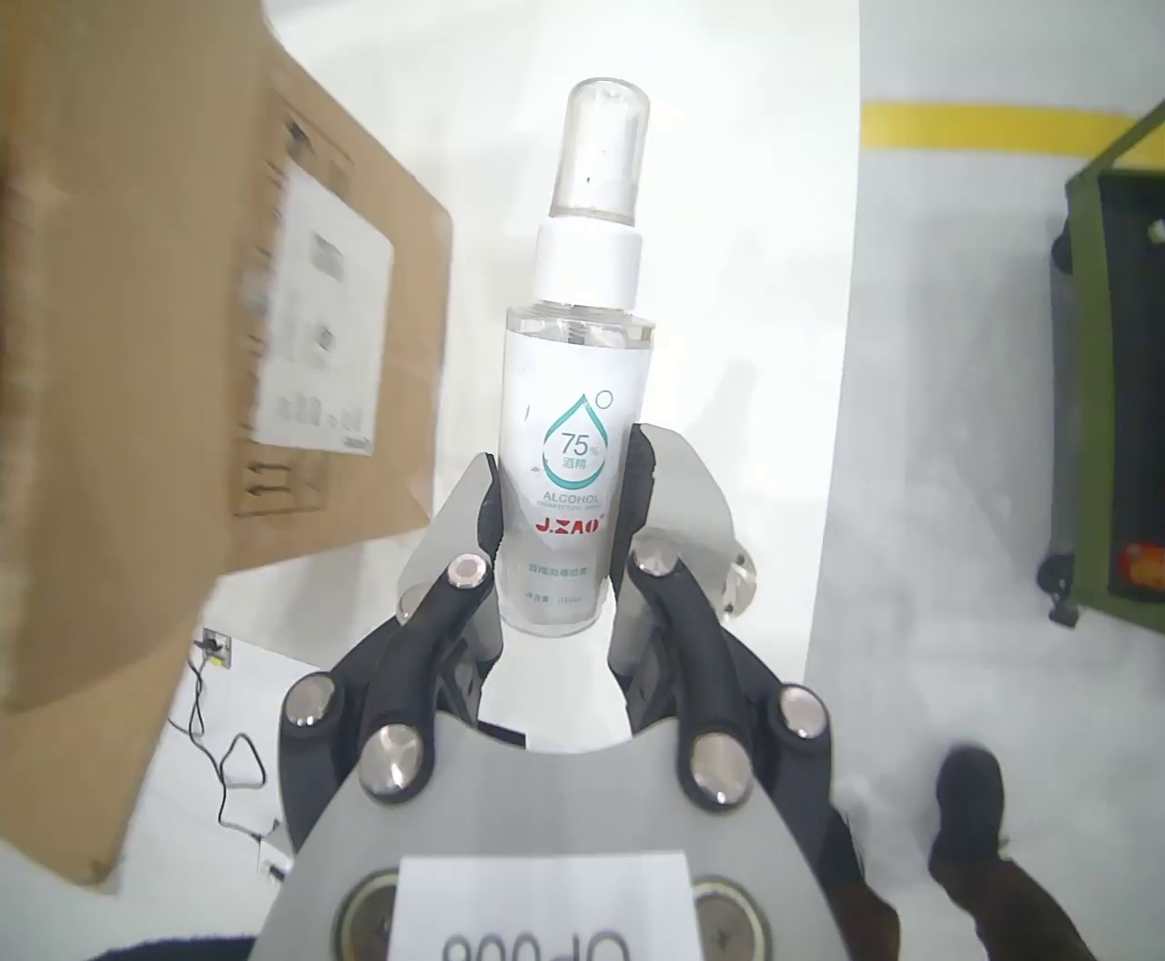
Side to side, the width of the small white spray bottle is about 3.5 cm.
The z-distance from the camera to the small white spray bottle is 10.1 cm.
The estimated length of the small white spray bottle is 14.2 cm.
